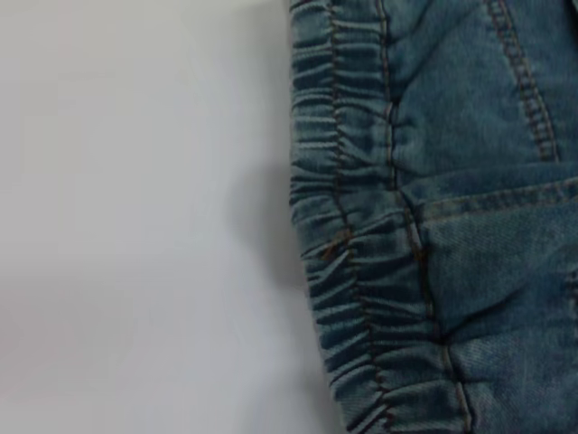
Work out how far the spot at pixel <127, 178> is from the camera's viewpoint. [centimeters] 22.6
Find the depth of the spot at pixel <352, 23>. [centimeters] 23.4
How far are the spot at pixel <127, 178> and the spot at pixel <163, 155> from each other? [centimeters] 1.7
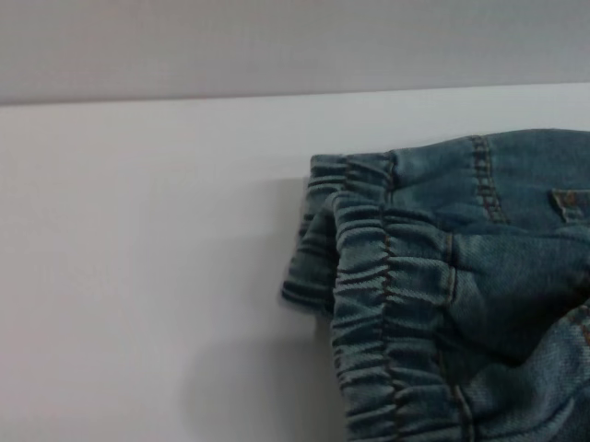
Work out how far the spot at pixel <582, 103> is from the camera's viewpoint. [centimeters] 33.1
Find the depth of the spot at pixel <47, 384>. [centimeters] 21.1
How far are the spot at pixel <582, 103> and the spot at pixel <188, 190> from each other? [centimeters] 23.3
